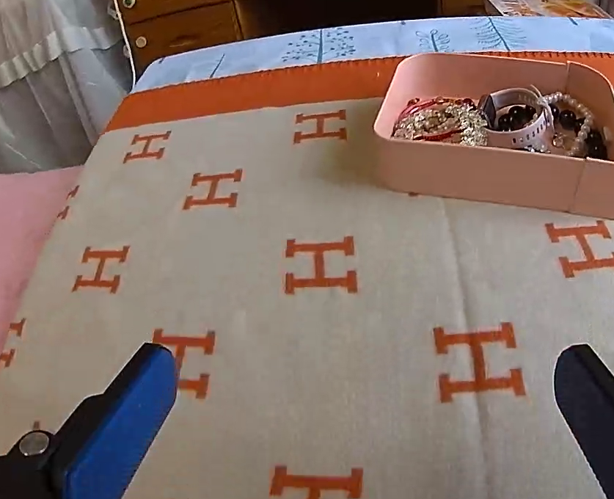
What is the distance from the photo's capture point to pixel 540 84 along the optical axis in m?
0.325

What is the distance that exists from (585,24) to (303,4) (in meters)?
0.859

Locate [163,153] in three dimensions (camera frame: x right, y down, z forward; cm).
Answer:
(-13.7, -8.8, 40.6)

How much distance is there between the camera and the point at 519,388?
0.684ft

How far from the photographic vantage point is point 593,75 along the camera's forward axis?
292 mm

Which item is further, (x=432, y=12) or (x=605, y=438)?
(x=432, y=12)

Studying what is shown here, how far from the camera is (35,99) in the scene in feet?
3.775

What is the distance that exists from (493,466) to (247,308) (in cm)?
16.9

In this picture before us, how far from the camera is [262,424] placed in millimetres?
229

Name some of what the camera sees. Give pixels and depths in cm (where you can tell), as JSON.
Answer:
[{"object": "white watch", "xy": [525, 124]}, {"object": "H-patterned blanket", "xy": [364, 304], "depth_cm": 26.3}, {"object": "pink tray", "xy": [499, 177], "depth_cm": 27.1}]

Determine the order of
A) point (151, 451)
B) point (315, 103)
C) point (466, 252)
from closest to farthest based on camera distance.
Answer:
point (151, 451), point (466, 252), point (315, 103)

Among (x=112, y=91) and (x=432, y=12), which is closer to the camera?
(x=432, y=12)

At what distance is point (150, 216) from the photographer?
1.152 feet

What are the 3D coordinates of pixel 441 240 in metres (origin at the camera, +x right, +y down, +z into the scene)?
(0.086, -0.005, 0.280)

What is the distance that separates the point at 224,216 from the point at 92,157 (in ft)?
0.669

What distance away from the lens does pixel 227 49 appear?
0.533 metres

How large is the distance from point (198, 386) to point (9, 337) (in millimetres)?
184

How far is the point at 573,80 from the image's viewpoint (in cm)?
31.1
